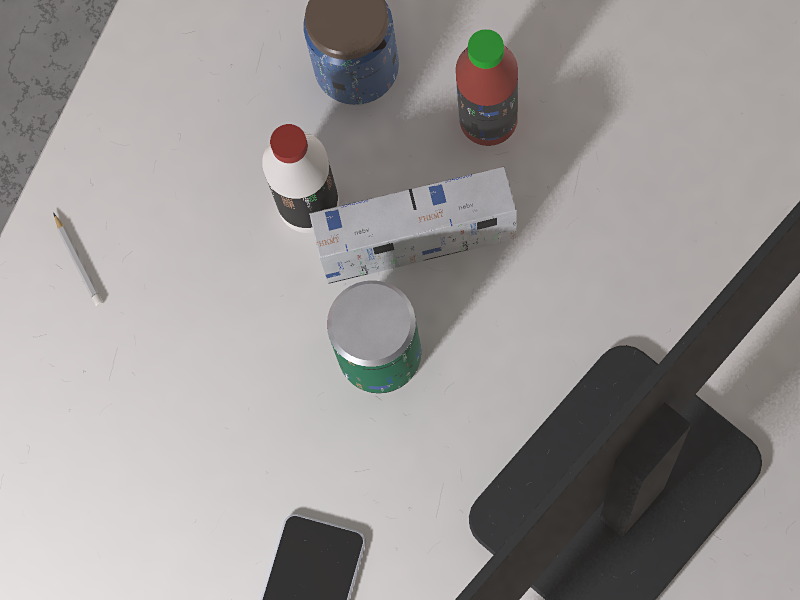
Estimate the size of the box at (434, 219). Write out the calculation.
Real size ≈ 17.2 cm
Edge pixels: (318, 248), (513, 201)
Size in the image = √((513 - 318)² + (248 - 201)²) = 201 px
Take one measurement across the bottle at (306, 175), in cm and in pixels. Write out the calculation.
Real size ≈ 5.4 cm
Edge pixels: (270, 188), (330, 167)
Size in the image = √((330 - 270)² + (188 - 167)²) = 64 px
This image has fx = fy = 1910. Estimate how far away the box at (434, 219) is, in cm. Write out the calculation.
Depth = focal length · real size / size in the image = 1910 · 17.2 / 201 = 163.4 cm
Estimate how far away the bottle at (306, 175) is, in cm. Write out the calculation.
Depth = focal length · real size / size in the image = 1910 · 5.4 / 64 = 161.2 cm
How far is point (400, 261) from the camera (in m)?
1.70
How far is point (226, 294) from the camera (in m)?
1.72
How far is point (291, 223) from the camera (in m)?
1.71
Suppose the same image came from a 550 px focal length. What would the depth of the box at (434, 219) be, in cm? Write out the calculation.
Depth = focal length · real size / size in the image = 550 · 17.2 / 201 = 47.1 cm
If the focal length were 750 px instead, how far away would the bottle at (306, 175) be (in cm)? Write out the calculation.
Depth = focal length · real size / size in the image = 750 · 5.4 / 64 = 63.3 cm
